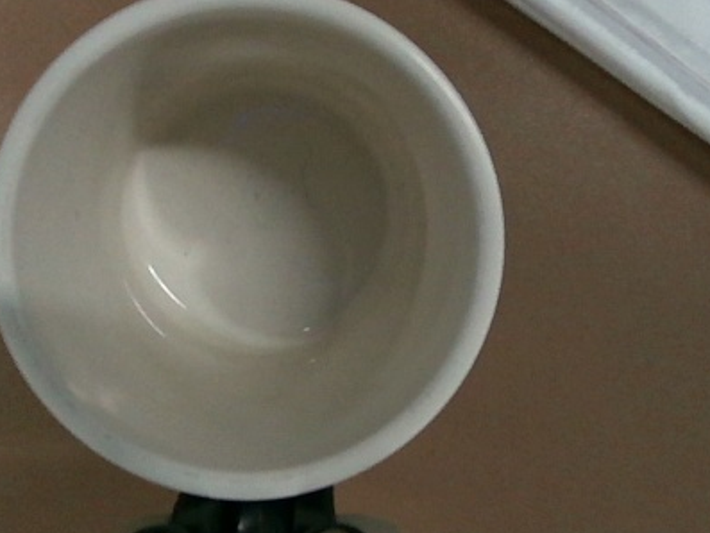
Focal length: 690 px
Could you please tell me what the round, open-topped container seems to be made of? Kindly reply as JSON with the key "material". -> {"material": "ceramic"}
Ranking the surface at (340, 247) and the surface at (13, 270) by distance from the camera, which comes out farther? -> surface at (340, 247)
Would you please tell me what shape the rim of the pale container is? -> The rim of the container is round.
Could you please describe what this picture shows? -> The picture shows an empty off-white cup seen from above on a brown surface, with part of a white object in the top right corner and dark gripper parts at the bottom edge.
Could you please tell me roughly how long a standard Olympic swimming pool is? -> 50 metres
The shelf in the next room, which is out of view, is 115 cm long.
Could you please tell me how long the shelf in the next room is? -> The shelf in the next room is 115 cm long.
